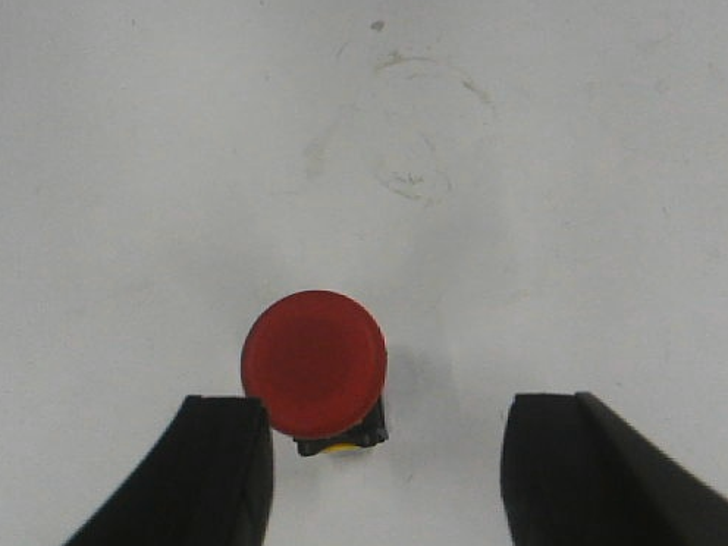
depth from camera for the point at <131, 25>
12.0 inches
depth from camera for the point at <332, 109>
11.6 inches
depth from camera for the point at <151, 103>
11.7 inches
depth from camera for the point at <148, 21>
12.1 inches
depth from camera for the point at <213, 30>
11.9 inches
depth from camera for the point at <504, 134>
11.5 inches
